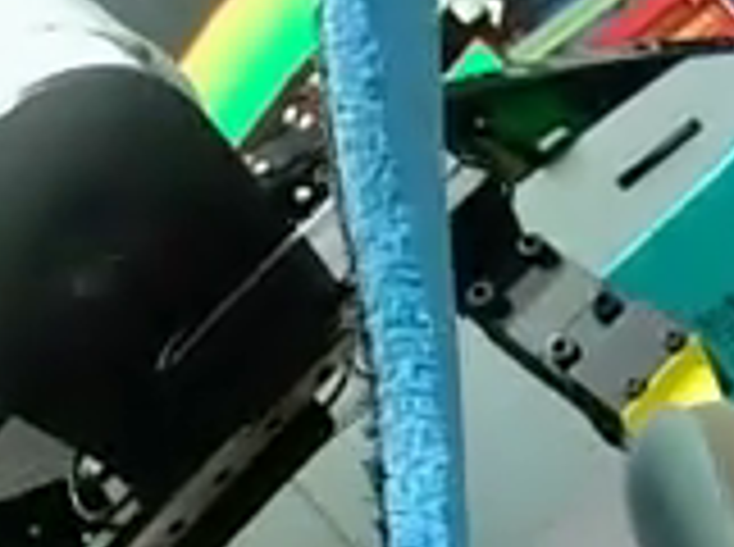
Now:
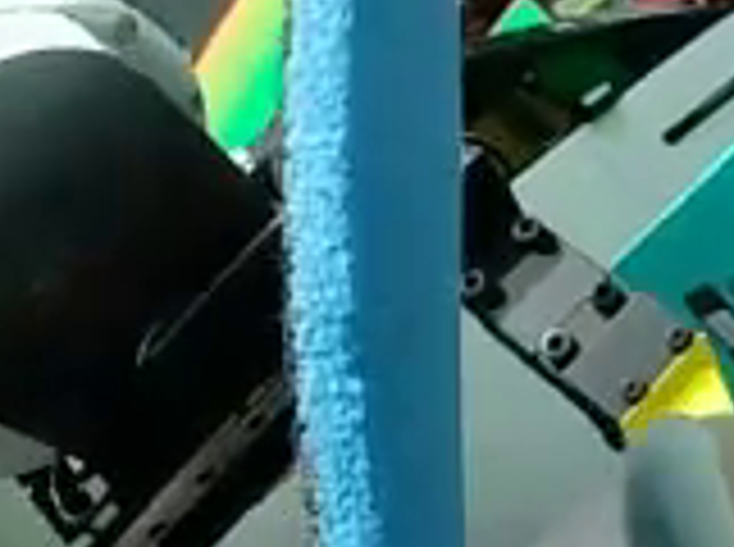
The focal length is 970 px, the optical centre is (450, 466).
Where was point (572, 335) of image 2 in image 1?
[574, 339]
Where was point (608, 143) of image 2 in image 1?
[563, 187]
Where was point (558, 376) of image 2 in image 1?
[561, 377]
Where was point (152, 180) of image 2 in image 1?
[175, 193]
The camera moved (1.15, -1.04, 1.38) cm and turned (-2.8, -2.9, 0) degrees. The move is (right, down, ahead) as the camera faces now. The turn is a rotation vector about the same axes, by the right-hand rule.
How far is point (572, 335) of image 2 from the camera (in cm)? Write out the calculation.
Same point in image 1: (574, 339)
Lens distortion: small
With the camera's turn undone = (574, 339) rotated by (2.8, 2.9, 0) degrees = (625, 289)
Disparity in x = 625 − 572 = 53 px
Pixels from centre = 625 − 450 = 175 px
Depth = (focal length × move right − pixels from centre × move ahead) ÷ disparity = (970 × 1.15 − 175 × 1.38) ÷ 53 = (1115.5 − 241.5) ÷ 53 = 874 ÷ 53 = 16.5 cm
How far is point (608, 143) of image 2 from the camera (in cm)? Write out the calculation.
Same point in image 1: (563, 187)
Lens distortion: too large to triangulate
Estimated depth ≈ 258.6 cm
